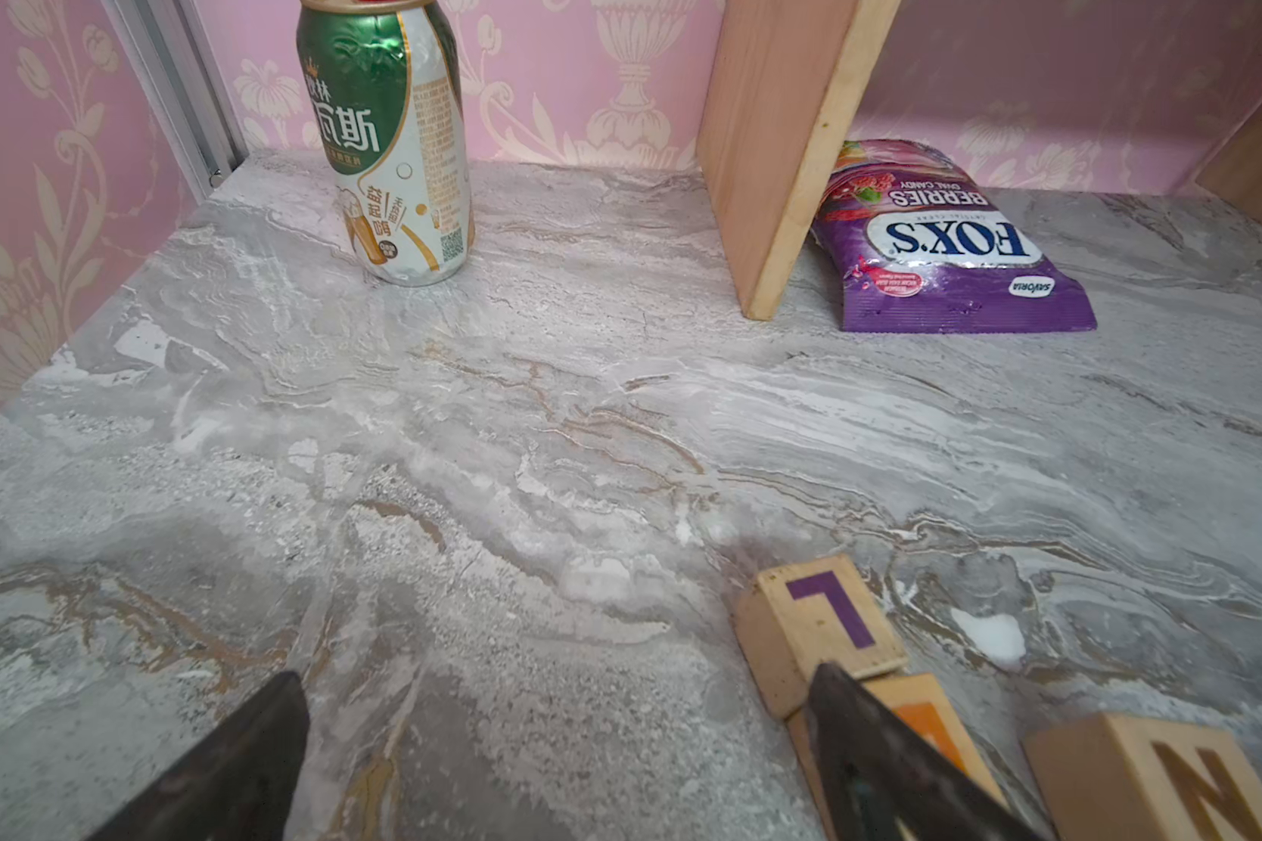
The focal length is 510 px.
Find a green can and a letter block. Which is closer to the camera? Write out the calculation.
Green can: at (376, 39), depth ≈ 19.5 cm
Letter block: at (804, 619), depth ≈ 13.6 cm
Depths: 13.6 < 19.5
Closer to the camera: letter block
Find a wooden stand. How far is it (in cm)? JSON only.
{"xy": [809, 7], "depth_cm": 21.1}
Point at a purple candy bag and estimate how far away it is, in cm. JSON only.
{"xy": [940, 266], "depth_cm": 26.1}
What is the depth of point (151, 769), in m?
0.135
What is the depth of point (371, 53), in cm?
19.6
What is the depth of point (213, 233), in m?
0.302
